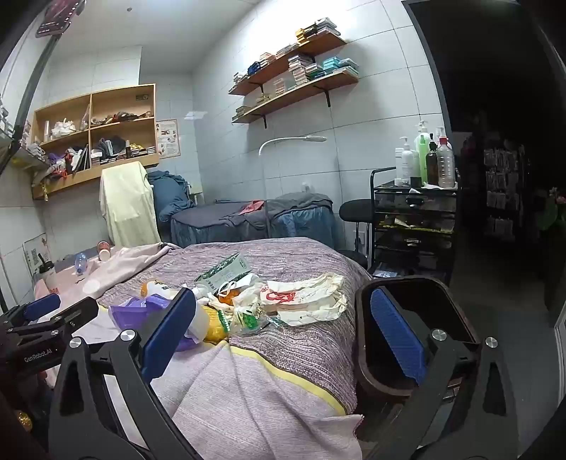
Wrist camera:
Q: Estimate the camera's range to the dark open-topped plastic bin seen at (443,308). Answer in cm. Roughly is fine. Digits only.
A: 34
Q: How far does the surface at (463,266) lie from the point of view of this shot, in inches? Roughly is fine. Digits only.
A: 61
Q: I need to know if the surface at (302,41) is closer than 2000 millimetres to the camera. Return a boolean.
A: True
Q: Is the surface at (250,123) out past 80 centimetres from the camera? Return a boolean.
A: True
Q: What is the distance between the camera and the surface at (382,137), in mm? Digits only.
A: 1107
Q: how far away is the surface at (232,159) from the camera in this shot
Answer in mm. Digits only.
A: 2299
